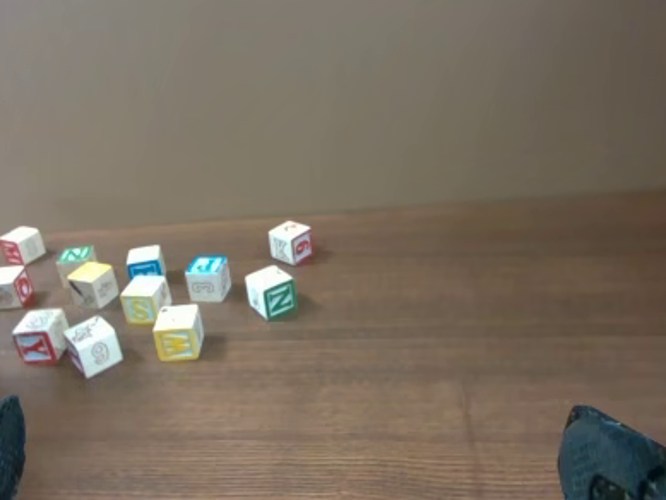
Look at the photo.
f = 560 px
Question: If the photo were rotated 180 degrees, would the yellow-faced cube at 148,297 be to the right or left of the topmost cube at 291,237?
Answer: right

Question: Is it true or false that the yellow-faced cube at 148,297 lies on the side of the topmost cube at 291,237 opposite the left?
Answer: false

